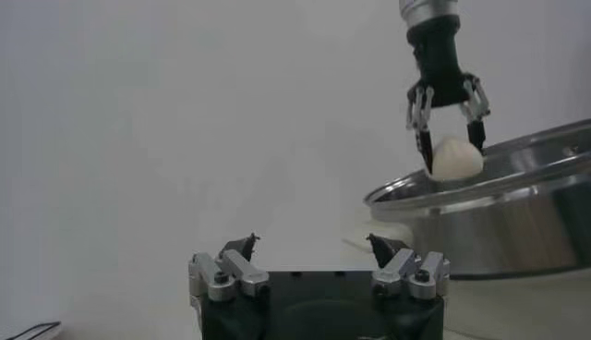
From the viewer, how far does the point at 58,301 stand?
564 millimetres

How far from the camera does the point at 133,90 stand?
22.63 inches

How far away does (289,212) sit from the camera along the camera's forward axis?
617mm

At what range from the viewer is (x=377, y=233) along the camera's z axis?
0.30 metres

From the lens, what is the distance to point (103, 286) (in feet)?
1.88

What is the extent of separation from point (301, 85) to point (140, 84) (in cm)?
31.0

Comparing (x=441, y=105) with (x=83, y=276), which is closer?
(x=441, y=105)

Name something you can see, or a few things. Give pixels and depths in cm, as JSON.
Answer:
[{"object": "baozi", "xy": [456, 158], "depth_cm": 36.7}]

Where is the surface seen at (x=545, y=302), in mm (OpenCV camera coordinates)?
(181, 95, 219)

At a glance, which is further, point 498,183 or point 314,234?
point 314,234

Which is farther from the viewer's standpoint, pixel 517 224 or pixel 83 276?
pixel 83 276

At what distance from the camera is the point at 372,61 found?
2.096 ft

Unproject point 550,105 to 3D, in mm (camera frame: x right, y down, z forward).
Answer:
(598, -154, 707)

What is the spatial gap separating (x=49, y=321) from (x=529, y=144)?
853 mm

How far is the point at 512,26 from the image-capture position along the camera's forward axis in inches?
27.57

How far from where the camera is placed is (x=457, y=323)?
26.6cm

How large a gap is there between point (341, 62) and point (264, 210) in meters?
0.34

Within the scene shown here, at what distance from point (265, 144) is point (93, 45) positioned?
0.37 m
